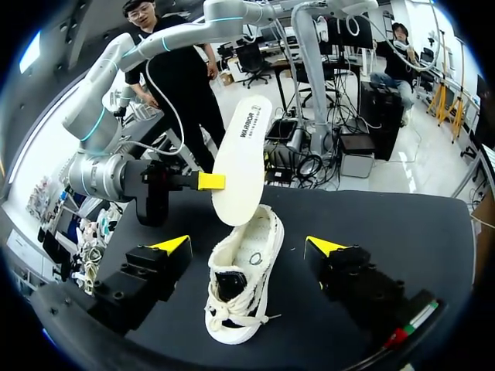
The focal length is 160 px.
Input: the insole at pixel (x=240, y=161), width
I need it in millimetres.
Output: Around 72 millimetres
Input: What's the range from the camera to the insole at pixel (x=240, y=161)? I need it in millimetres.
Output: Around 247 millimetres
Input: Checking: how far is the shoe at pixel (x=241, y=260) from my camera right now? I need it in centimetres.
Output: Around 28.0 centimetres
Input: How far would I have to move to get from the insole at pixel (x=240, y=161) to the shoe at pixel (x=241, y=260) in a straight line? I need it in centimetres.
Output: Around 18.1 centimetres
